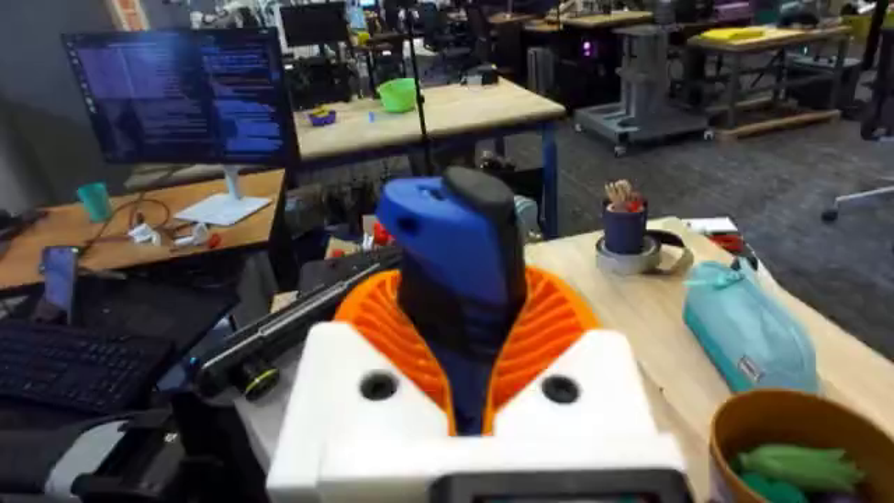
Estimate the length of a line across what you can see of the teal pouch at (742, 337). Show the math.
True span ≈ 9.9 cm
Opposite edges: (712, 359), (784, 309)
Span in pixels = sqrt((784 - 712)^2 + (359 - 309)^2) = 88 px
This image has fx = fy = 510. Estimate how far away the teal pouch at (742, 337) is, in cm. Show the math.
Depth = focal length * true span / span in pixels = 510 * 9.9 / 88 = 57.4 cm
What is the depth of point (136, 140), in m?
1.246
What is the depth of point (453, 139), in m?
1.713
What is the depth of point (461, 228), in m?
0.161
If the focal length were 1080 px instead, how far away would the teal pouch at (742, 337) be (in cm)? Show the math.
Depth = focal length * true span / span in pixels = 1080 * 9.9 / 88 = 121.5 cm
